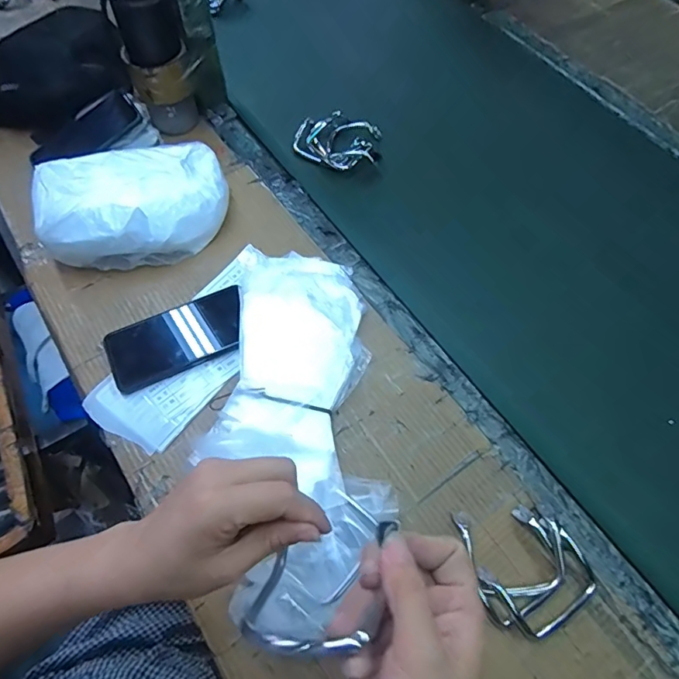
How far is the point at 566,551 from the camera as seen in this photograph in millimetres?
453

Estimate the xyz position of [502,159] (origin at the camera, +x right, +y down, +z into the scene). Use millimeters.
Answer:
(231, -256, 680)

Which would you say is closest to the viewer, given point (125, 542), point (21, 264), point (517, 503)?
point (125, 542)

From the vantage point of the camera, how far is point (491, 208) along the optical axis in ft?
2.264

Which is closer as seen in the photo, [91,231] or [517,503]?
[517,503]

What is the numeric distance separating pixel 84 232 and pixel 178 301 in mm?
126

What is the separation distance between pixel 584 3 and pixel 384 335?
816 mm

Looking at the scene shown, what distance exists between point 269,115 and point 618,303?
568 millimetres

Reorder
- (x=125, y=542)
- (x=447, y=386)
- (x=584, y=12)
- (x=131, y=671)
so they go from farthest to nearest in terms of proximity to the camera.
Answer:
(x=584, y=12), (x=447, y=386), (x=131, y=671), (x=125, y=542)

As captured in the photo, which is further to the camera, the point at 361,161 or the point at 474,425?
the point at 361,161

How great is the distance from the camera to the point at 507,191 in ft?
2.246

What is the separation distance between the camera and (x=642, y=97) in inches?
30.25

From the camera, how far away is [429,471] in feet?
1.605

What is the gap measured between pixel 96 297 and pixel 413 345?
0.381 m

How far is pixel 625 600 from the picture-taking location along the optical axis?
43.7cm

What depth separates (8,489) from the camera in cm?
64.7

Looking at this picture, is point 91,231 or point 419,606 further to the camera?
point 91,231

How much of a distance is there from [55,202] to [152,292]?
0.139 meters

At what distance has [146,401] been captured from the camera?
0.510m

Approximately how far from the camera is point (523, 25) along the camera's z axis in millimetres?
856

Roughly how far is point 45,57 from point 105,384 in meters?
0.483

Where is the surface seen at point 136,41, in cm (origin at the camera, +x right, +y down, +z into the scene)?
(-25.4, -37.4, 60.2)

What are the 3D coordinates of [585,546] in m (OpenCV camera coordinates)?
(0.235, 0.197, 0.458)
